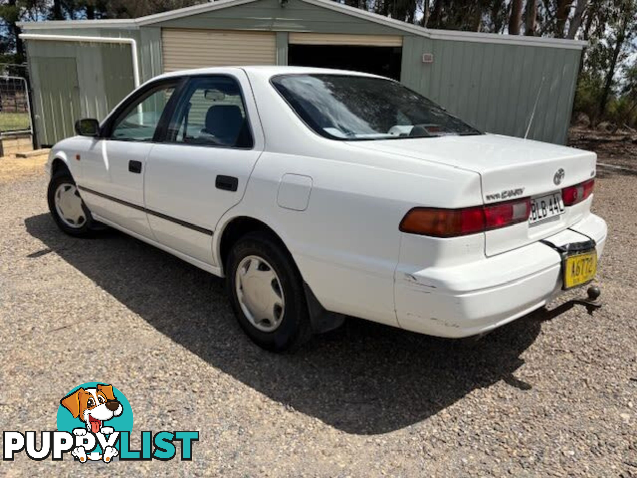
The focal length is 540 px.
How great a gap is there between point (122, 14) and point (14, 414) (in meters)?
36.4

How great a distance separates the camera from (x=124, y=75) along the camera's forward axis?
1157 cm

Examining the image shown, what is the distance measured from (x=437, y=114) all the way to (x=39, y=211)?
5043mm

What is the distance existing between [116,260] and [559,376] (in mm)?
3618

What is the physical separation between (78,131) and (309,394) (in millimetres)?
3217

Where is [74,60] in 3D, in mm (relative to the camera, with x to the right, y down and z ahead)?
(-5351, -3920, 11750)

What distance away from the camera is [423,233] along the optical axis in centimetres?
230

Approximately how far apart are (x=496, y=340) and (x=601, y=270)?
6.25 ft

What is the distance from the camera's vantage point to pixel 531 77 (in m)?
11.8

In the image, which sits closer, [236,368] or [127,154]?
[236,368]

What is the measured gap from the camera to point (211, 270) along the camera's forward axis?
3480 millimetres

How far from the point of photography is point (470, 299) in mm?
2285

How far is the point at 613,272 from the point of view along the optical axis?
4.64 m

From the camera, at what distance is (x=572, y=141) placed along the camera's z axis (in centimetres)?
1625

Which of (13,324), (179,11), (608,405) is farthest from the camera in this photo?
(179,11)

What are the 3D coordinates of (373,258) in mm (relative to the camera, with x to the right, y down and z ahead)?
(249, 88, 2449)

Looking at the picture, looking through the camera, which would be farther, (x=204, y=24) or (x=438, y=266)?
(x=204, y=24)

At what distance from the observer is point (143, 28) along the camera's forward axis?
36.6ft

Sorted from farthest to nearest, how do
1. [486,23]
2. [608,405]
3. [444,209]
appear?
[486,23]
[608,405]
[444,209]

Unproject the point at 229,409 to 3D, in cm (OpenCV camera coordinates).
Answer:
(-44, 84, 264)

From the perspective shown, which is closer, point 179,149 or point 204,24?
point 179,149

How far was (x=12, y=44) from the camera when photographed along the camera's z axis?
37812 mm

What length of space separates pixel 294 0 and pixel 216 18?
5.52 ft
